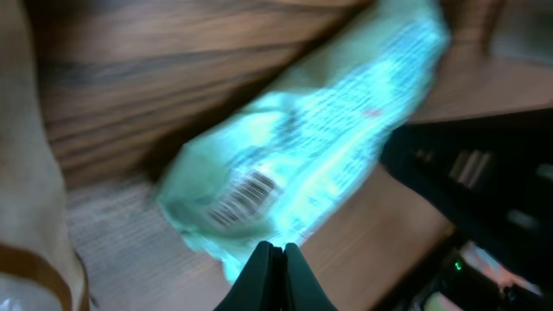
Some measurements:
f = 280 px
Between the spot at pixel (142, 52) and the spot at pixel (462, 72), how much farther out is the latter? 12.6 cm.
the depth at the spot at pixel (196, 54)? 8.1 cm.
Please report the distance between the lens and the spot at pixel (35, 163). 6.5 cm.
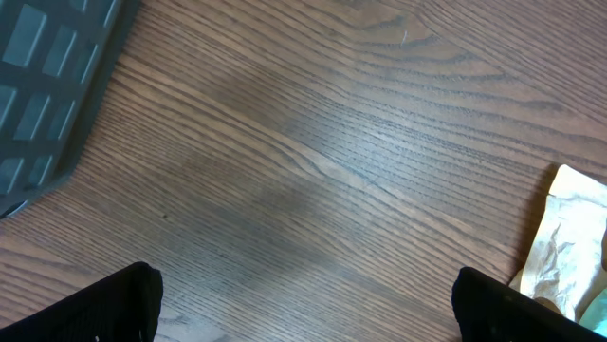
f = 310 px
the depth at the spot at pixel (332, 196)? 24.2 cm.
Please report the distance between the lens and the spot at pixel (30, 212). 23.2 cm.
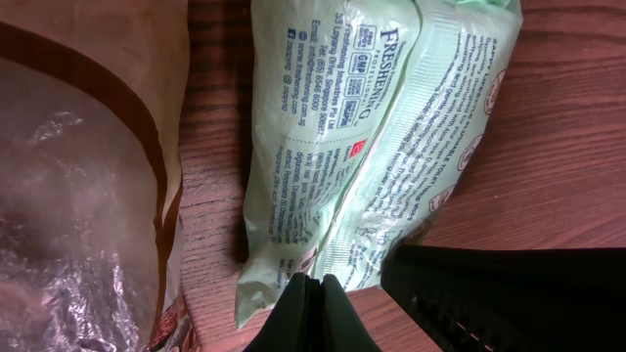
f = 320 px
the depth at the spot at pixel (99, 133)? 7.0 cm.
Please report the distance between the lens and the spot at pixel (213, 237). 11.4 cm.
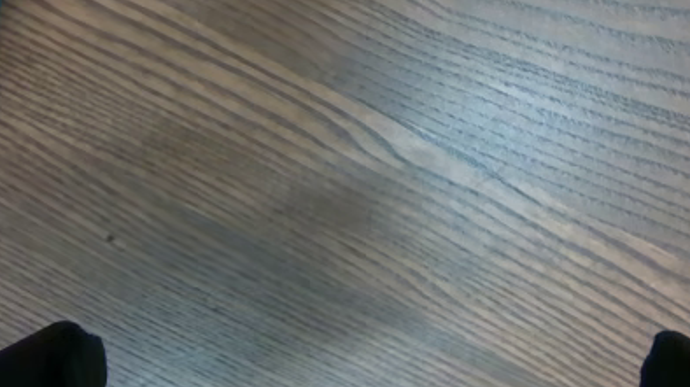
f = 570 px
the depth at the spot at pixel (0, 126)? 23.7 cm.
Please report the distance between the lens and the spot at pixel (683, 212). 24.2 cm.
